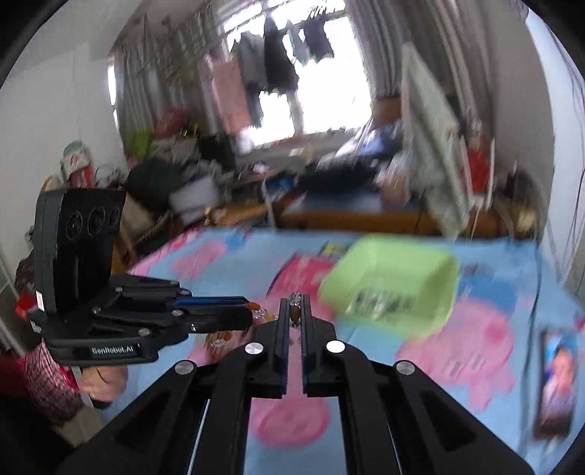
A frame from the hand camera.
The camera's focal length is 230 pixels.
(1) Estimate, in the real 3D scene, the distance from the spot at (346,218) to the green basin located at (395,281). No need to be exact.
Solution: 24 cm.
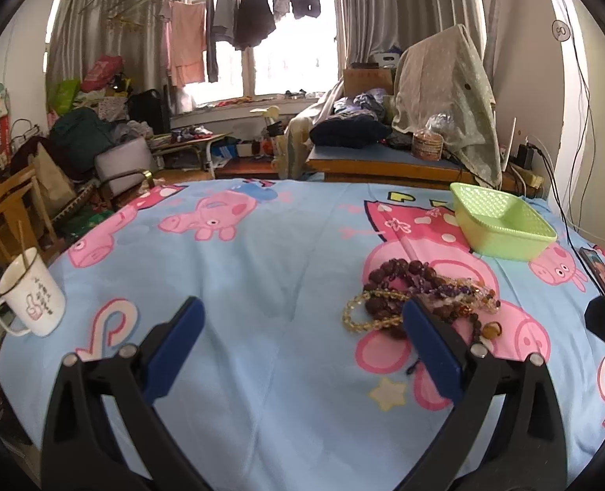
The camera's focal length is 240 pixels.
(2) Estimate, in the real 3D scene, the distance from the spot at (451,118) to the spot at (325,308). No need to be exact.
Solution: 57 cm.
